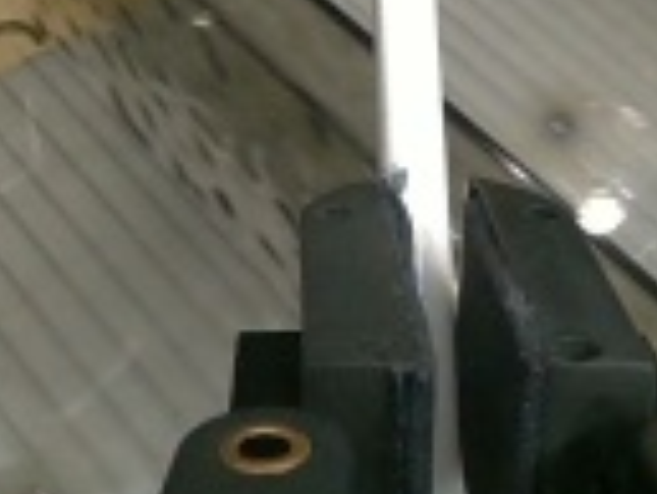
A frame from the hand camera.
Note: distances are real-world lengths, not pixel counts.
distance from the spot at (48,48) to the spot at (282,303) ... 104 mm
the spot at (567,33) depth value ... 333 mm
the spot at (43,7) camera range ... 300 mm
Euclidean the spot at (43,7)–the spot at (552,415) ... 255 mm
